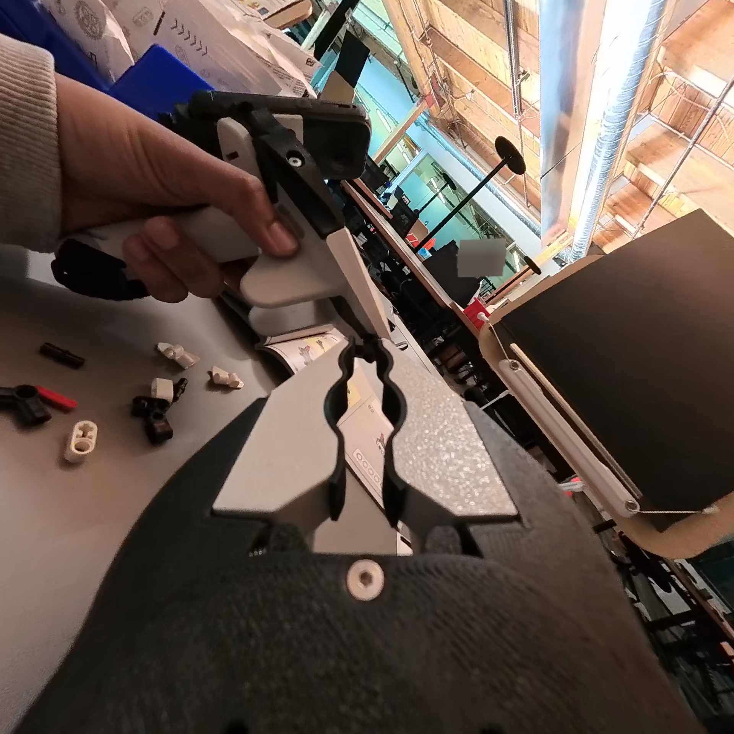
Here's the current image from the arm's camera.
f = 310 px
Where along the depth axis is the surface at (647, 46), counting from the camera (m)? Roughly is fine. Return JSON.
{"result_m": 2.08}
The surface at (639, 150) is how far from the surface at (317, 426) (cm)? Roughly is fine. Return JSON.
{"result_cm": 518}
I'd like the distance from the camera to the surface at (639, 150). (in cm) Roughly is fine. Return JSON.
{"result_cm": 346}
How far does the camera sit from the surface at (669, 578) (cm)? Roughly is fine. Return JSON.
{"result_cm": 333}
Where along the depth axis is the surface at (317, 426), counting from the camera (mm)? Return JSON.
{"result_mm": 84}
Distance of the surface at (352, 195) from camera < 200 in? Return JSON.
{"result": true}
